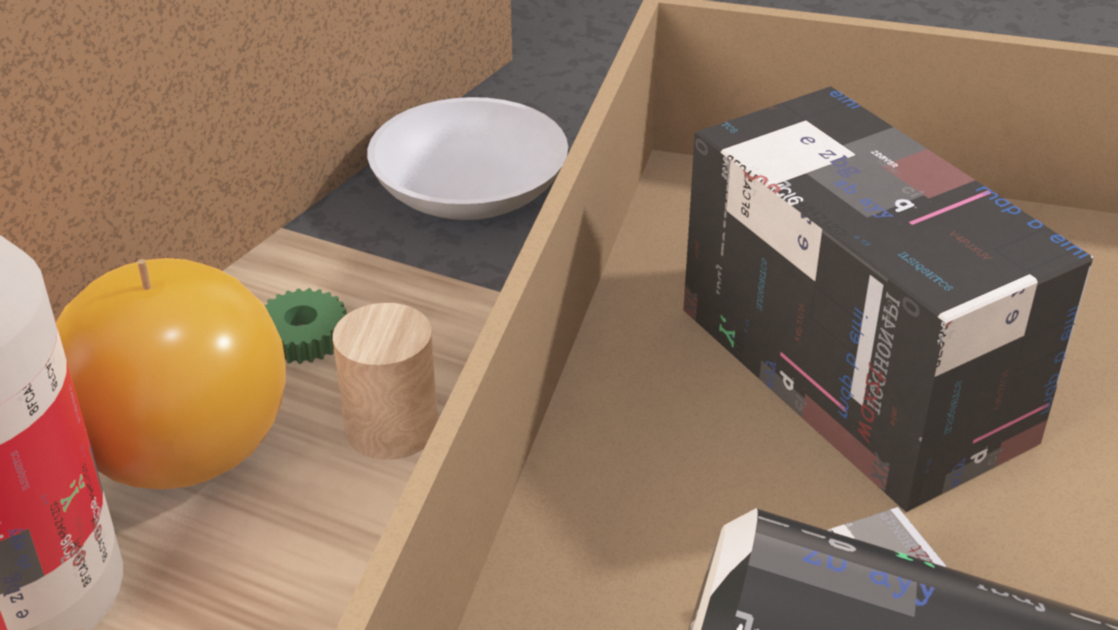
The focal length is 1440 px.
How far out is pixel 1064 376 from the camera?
523mm

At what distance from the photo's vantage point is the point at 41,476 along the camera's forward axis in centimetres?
39.6

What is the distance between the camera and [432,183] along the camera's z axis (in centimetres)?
62.5

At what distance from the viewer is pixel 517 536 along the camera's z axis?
46.2 centimetres

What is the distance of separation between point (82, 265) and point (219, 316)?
8.9cm

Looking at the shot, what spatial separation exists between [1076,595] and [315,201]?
0.34m

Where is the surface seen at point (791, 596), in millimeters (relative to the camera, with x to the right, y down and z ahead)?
(51, 61, 313)

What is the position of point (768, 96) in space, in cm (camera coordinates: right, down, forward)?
(9.0, -9.3, 61.4)

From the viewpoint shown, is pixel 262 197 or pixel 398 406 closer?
pixel 398 406

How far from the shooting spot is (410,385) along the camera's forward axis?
478 mm

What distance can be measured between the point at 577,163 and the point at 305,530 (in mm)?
156

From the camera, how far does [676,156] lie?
64.1 cm

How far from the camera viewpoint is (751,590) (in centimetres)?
31.3

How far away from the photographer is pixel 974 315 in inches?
16.77

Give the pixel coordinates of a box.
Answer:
(879, 291)

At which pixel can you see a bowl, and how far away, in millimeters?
(468, 157), 642 millimeters

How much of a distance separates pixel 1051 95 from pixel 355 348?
0.30 metres

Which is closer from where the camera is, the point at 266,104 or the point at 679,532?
the point at 679,532
